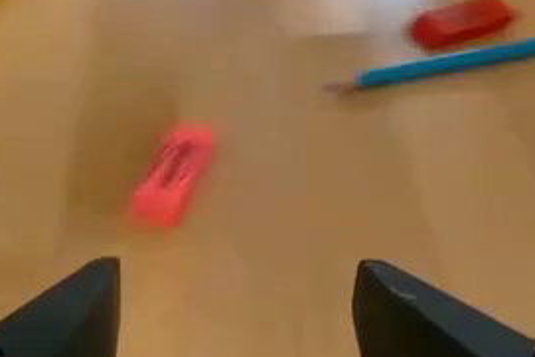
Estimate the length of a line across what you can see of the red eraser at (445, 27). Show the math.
Real span ≈ 5.3 cm
Opposite edges: (408, 37), (514, 10)
Apparent span = sqrt((514 - 408)^2 + (37 - 10)^2) = 109 px
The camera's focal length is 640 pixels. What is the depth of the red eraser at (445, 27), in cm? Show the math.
Depth = focal length * real span / apparent span = 640 * 5.3 / 109 = 31.1 cm
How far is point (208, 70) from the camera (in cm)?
30.6
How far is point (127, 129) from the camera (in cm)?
28.3
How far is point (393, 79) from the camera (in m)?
0.290
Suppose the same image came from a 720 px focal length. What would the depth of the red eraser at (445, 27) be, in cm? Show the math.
Depth = focal length * real span / apparent span = 720 * 5.3 / 109 = 35.0 cm
